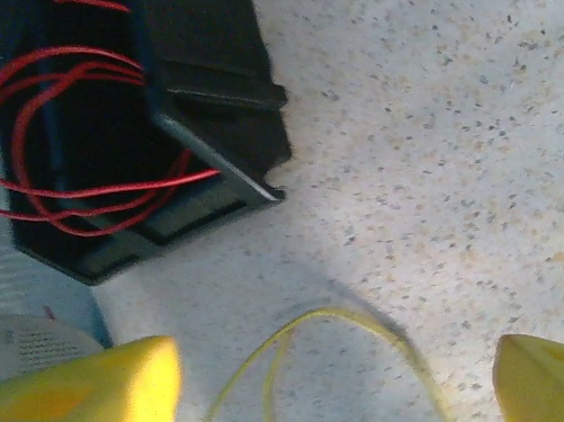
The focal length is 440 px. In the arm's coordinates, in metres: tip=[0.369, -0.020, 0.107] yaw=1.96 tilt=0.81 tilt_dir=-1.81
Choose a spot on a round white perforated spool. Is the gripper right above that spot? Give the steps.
Round white perforated spool: pixel (9, 347)
Spot straight below the gripper: (503, 280)
Gap right in the image ≈ -0.352 m
Gap up in the image ≈ -0.087 m
Image right, in the arm's axes = (cos(yaw), sin(yaw)) = (cos(1.96), sin(1.96)) = (-0.379, 0.925)
Image up, in the arm's axes = (-sin(yaw), cos(yaw)) = (-0.925, -0.379)
Move = gap right · image right + gap up · image up = -0.352 · (-0.379, 0.925) + (-0.087) · (-0.925, -0.379) = (0.214, -0.293) m
New position = tip + move = (0.369, -0.020) + (0.214, -0.293) = (0.583, -0.313) m
Distance to move = √(0.214² + (-0.293)²) = 0.363 m
Lined up (within 0.02 m)? 0.363 ≥ 0.02, so no
